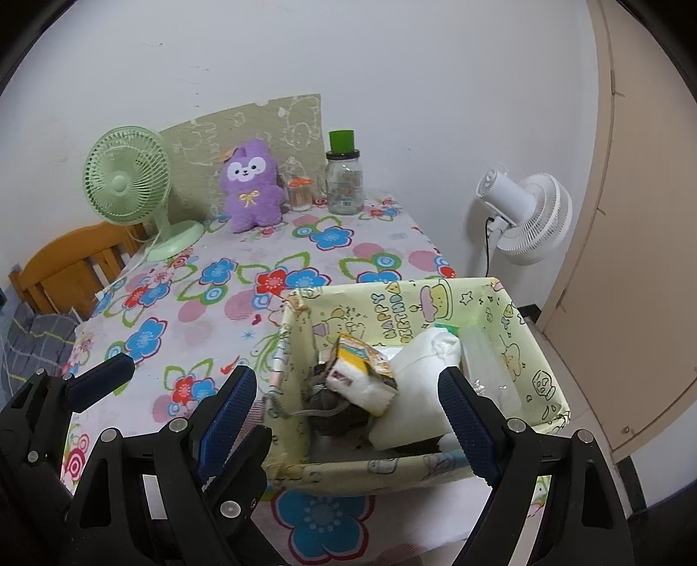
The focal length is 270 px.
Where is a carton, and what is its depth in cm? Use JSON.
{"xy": [362, 370], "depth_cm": 17.5}
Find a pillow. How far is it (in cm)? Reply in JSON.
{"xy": [418, 392], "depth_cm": 17.1}
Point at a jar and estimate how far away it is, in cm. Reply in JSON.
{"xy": [344, 185], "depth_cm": 54.3}
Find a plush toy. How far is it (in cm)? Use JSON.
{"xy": [251, 192], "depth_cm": 52.9}
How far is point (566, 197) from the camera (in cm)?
49.4
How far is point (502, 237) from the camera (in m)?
0.67
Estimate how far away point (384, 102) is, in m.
0.55
